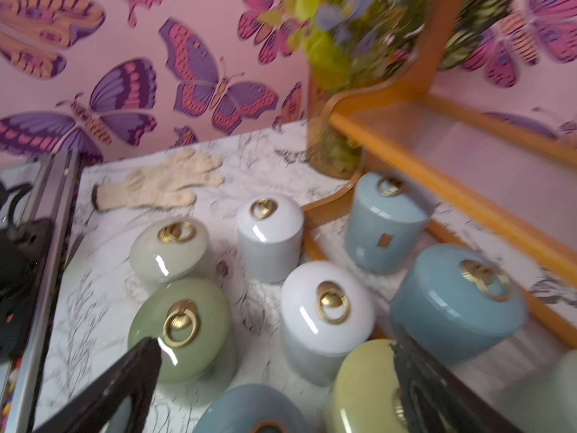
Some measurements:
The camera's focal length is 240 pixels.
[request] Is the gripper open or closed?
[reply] The gripper is open.
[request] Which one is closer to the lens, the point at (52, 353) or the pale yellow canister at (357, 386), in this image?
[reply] The pale yellow canister at (357, 386) is nearer.
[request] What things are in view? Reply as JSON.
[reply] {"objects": ["canisters", "glove", "rack", "vase", "flowers", "butterfly-patterned backdrop", "marble-patterned surface", "gripper fingers"]}
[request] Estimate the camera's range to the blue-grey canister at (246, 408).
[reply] Roughly 5.5 inches.
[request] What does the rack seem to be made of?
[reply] The rack seems to be made of wood.
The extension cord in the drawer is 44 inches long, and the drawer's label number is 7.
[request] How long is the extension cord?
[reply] The extension cord is 44 inches long.
